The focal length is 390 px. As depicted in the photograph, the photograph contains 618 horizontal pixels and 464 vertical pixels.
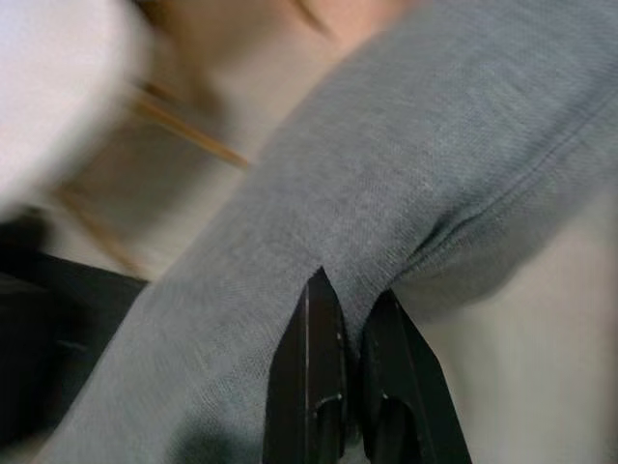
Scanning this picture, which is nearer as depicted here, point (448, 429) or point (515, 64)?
point (448, 429)

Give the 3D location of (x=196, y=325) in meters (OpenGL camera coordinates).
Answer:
(-0.035, -0.031, -0.123)

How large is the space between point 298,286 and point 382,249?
1.03 inches

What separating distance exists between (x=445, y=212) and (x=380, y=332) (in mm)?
30

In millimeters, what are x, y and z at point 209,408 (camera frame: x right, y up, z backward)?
(-28, -51, -110)

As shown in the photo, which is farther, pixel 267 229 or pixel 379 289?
pixel 267 229

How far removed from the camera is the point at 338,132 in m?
0.120

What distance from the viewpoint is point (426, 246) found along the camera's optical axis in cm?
8.7

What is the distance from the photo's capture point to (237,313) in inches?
4.52

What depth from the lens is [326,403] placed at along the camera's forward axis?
0.218 feet

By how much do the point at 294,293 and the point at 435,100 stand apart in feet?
0.205

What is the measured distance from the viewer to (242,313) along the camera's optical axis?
0.372 ft

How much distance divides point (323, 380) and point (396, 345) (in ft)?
0.054

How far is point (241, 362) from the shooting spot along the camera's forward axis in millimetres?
108

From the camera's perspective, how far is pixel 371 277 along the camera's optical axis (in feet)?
0.277

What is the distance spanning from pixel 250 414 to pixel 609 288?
0.919 m

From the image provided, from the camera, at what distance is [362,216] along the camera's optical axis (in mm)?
93

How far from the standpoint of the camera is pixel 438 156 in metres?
0.091

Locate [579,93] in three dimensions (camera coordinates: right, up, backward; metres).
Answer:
(0.063, 0.031, -0.090)
